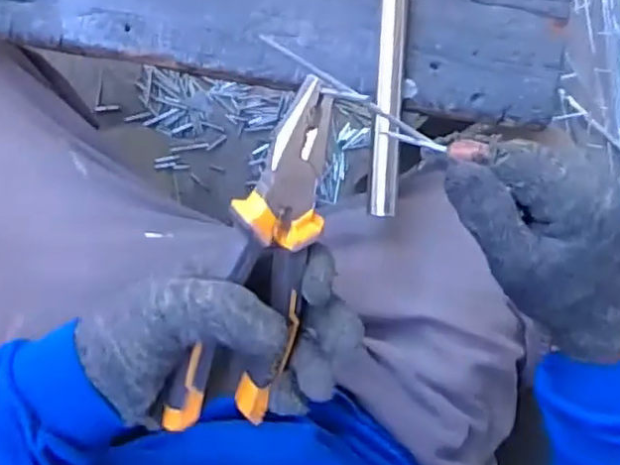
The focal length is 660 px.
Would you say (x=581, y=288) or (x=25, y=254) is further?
(x=25, y=254)

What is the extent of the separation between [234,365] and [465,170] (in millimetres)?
168

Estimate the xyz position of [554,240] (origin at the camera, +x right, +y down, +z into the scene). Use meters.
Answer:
(0.133, 0.003, 0.365)

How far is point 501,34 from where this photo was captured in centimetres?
56.2

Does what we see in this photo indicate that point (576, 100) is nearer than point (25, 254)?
No

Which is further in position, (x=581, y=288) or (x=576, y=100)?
(x=576, y=100)

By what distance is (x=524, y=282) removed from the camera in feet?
1.209

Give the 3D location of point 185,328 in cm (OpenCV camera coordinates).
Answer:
(-6.0, 4.5, 32.0)

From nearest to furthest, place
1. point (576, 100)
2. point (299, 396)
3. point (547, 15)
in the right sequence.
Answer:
1. point (299, 396)
2. point (547, 15)
3. point (576, 100)

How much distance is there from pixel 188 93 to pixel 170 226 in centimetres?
40.7

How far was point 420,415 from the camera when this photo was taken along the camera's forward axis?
51.6cm

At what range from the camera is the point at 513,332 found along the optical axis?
551mm

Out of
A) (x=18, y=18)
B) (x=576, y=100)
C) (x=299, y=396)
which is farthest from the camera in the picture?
(x=576, y=100)

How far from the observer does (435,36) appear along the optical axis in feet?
1.813

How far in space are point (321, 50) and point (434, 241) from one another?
183 mm

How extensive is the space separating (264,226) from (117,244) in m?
0.247

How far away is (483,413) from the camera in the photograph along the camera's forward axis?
54.9 centimetres

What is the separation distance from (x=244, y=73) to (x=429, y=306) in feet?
0.789

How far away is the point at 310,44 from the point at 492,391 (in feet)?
1.050

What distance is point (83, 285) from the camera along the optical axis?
52.6 cm

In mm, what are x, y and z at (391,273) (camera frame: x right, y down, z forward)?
(66, 32, 542)

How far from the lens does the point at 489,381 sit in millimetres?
548

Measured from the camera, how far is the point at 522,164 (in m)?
0.357
